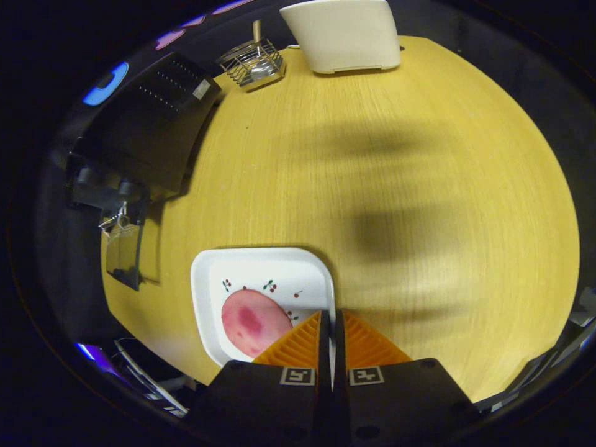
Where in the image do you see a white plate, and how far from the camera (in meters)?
(231, 267), 0.189 meters

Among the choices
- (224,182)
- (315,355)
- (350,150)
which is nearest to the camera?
(315,355)

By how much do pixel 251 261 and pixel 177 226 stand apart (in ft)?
0.47

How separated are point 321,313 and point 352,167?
136 mm

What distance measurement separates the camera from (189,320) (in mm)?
218

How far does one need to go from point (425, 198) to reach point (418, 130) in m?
0.08

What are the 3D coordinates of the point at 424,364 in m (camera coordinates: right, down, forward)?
(0.048, 0.067, 0.051)

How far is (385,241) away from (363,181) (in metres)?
0.06

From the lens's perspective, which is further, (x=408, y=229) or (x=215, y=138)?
(x=215, y=138)

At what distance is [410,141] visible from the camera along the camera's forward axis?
14.4 cm

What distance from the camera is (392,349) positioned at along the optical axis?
0.253 feet

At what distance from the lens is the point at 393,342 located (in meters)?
0.12

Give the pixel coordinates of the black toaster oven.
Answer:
(150,124)

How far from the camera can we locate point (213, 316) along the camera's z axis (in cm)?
19.2

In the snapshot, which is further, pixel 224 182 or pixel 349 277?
pixel 224 182

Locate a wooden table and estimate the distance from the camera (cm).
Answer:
(429, 186), 13.3 cm

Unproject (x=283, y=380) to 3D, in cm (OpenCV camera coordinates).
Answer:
(-1.0, 6.9, 5.5)

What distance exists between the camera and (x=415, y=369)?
0.163 feet

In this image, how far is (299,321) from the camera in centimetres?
15.2

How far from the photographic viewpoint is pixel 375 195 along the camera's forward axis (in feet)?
0.49
